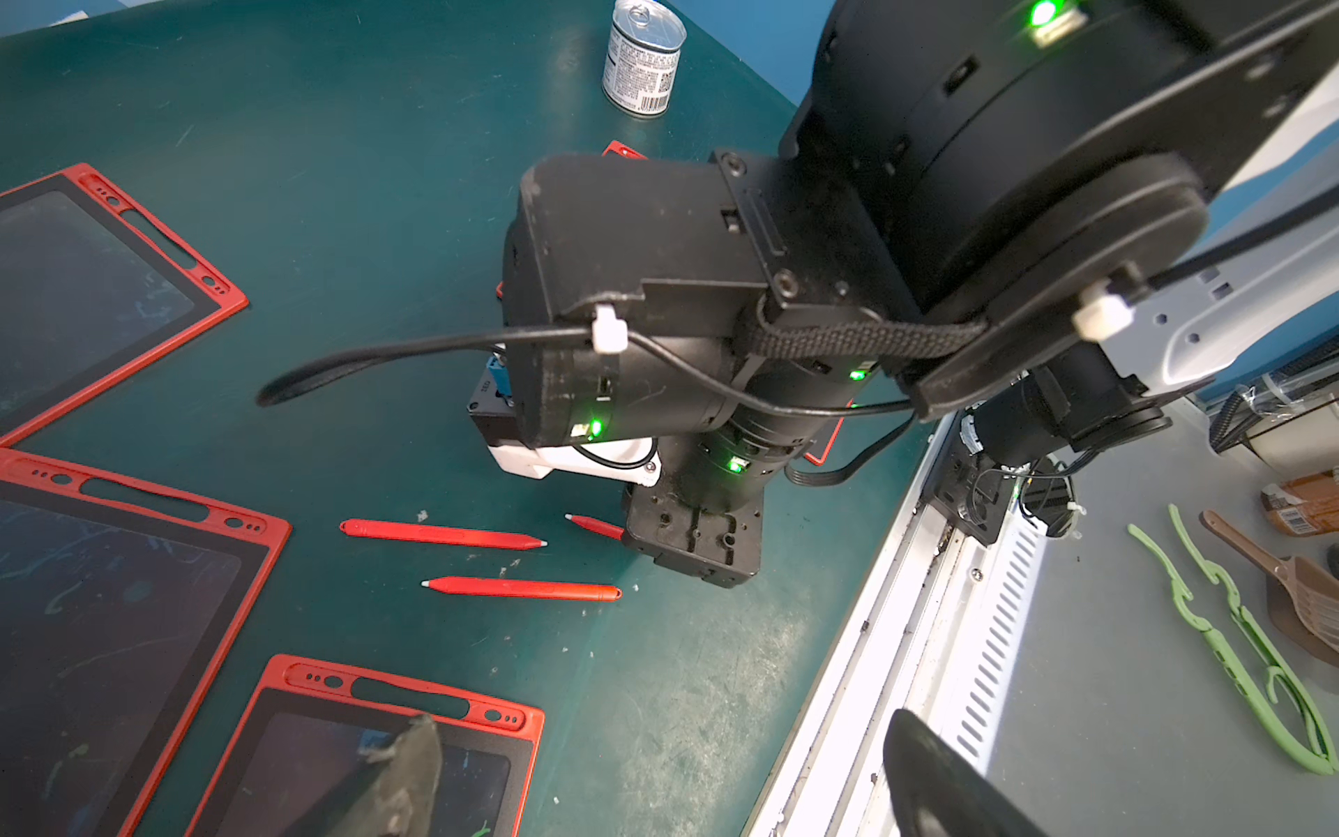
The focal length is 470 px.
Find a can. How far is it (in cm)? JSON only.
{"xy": [648, 33], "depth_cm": 44.2}
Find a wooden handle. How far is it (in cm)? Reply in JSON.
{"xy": [1215, 524], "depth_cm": 47.3}
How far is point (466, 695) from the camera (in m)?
0.253
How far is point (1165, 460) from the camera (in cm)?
50.7
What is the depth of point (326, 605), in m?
0.252
